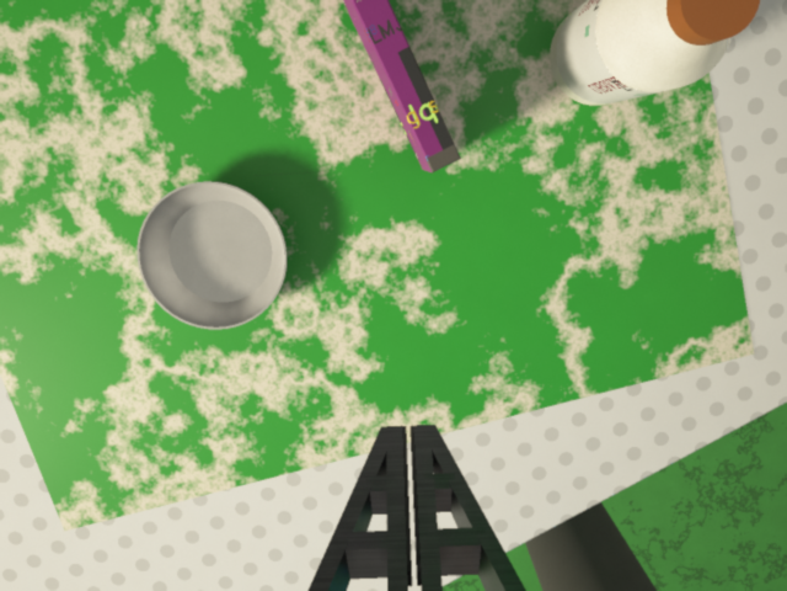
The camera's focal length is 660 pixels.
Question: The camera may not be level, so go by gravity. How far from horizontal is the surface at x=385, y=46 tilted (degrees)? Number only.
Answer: 0

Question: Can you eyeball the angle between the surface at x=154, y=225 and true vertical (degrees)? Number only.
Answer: 25

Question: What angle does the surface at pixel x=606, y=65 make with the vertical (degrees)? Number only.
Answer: 0

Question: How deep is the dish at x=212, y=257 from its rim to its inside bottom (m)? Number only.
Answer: 0.021

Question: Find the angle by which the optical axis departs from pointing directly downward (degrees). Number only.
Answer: 12

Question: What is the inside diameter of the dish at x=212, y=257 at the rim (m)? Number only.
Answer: 0.084

